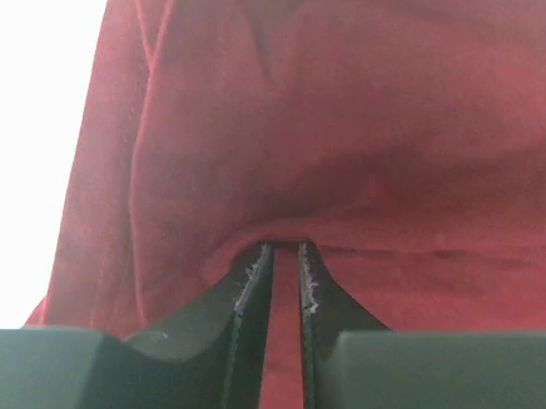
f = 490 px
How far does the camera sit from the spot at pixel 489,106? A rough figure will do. 13 centimeters
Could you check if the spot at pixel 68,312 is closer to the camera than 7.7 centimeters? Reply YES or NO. NO
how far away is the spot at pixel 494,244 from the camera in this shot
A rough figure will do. 15 centimeters
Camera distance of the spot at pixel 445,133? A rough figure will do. 13 centimeters
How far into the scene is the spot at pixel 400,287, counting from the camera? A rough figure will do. 16 centimeters
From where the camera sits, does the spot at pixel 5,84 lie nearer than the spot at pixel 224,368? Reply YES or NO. NO
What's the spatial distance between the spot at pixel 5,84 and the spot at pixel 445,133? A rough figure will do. 12 centimeters
